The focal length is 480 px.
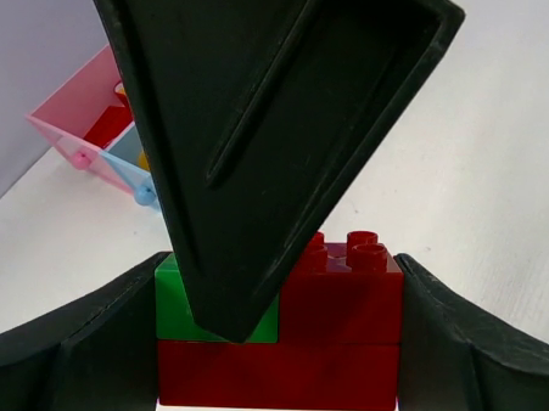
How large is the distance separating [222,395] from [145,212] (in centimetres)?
36.7

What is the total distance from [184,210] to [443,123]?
37.1 cm

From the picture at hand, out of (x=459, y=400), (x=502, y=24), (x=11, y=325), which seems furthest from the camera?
(x=502, y=24)

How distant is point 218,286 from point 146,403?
4.3cm

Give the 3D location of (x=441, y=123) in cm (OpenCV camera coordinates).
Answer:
(14.9, -7.3, 41.8)

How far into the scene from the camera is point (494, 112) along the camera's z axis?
406 mm

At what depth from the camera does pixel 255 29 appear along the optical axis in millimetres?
86

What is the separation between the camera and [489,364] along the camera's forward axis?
66 millimetres

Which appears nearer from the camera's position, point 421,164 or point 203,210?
point 203,210

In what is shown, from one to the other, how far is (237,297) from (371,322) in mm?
38

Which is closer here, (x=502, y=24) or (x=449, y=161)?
(x=449, y=161)

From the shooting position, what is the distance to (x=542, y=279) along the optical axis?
12.13 inches

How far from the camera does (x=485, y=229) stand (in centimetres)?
34.3

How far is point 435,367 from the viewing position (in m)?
0.089

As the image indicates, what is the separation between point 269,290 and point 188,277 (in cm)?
1.7

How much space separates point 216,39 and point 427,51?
37 millimetres

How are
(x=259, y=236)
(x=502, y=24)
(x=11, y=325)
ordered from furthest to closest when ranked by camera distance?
1. (x=502, y=24)
2. (x=11, y=325)
3. (x=259, y=236)

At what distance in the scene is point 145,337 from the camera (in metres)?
0.120

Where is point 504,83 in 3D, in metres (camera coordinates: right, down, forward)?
(0.210, -0.112, 0.424)

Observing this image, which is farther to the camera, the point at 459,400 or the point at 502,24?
the point at 502,24

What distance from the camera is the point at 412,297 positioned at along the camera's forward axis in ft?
0.361

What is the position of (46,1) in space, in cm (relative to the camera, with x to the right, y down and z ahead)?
(-27.6, -24.8, 58.7)

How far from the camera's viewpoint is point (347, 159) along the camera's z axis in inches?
3.55
